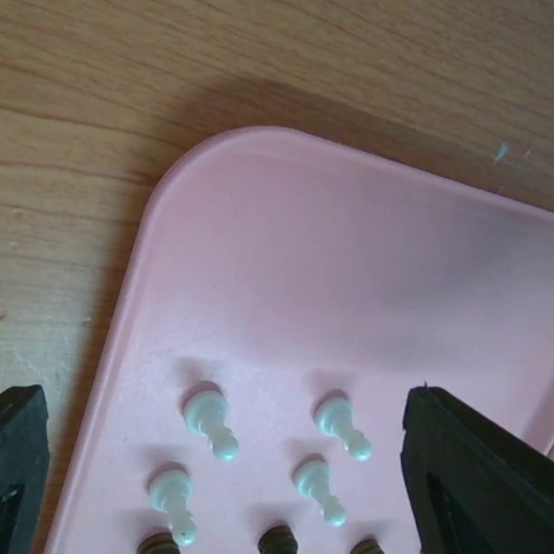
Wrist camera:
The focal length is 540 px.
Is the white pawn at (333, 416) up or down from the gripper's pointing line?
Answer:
down
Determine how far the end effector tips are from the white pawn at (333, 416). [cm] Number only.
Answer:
11.9
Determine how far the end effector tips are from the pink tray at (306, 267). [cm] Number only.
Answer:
9.1
